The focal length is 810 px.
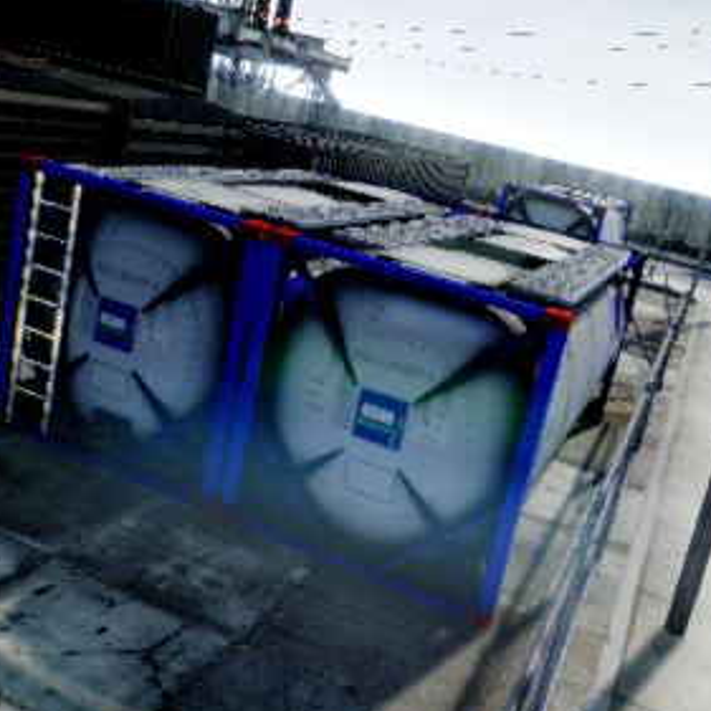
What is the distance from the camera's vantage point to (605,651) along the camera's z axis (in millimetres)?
7577

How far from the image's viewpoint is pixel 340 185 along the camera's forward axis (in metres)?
12.9

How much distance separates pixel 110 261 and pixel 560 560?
19.0 feet

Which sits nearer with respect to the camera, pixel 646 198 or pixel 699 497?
pixel 699 497

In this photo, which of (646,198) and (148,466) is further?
(646,198)

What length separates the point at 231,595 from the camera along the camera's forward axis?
296 inches

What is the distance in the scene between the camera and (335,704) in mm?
6457

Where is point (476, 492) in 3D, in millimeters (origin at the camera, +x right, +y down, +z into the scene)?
(1167, 1241, 7554)

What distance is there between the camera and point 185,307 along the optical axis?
849 centimetres

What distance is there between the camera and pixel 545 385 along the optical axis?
272 inches

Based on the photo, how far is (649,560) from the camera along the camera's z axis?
367 inches

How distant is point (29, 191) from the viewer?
29.4 feet

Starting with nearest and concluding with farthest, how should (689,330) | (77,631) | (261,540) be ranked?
(77,631) < (261,540) < (689,330)

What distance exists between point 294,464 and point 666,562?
4.56m

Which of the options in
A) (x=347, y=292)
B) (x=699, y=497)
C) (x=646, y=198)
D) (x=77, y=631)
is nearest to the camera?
(x=77, y=631)

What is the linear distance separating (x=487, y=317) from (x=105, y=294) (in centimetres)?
406

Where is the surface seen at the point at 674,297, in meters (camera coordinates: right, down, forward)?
(11.69, -2.14, 28.11)

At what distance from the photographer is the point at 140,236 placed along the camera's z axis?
339 inches

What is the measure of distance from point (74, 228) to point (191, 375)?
1.95 meters

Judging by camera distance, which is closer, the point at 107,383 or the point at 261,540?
the point at 261,540

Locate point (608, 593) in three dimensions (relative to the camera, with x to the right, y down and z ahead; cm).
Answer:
(271, 249, 852)

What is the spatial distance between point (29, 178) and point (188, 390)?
2.82m

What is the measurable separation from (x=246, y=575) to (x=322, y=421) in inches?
60.3
